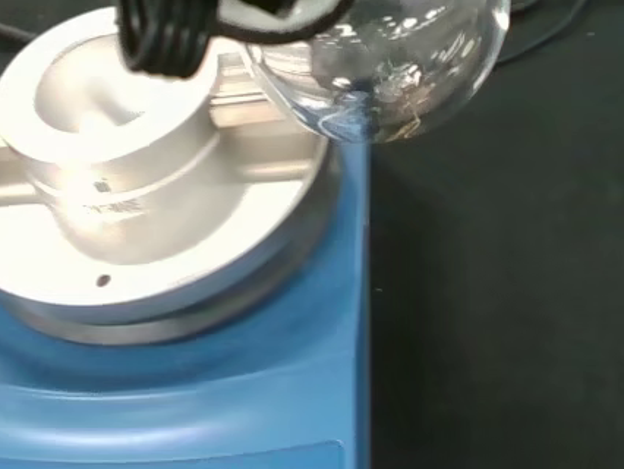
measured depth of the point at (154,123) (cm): 28.4
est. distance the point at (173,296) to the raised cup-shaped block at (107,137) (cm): 5.5
